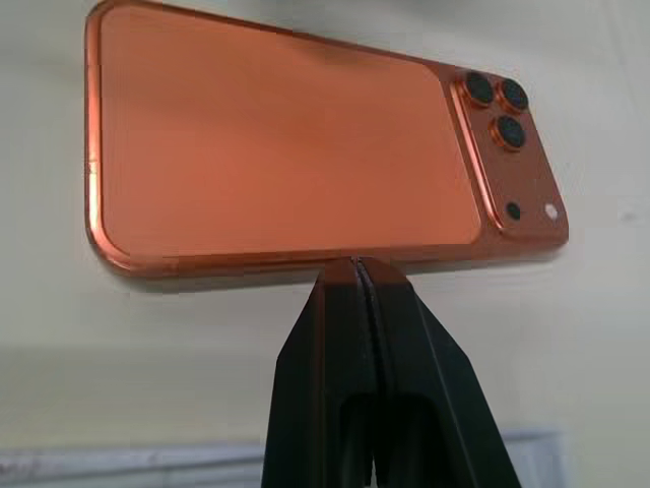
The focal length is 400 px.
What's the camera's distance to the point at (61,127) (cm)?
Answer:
9.9 cm
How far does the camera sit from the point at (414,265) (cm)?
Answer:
12.9 cm
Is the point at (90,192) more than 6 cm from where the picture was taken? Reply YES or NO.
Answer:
YES
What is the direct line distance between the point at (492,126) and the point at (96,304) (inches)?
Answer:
5.8 in
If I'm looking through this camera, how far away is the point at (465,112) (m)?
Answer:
0.153 m
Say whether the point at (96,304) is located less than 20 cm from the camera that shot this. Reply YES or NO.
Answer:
YES
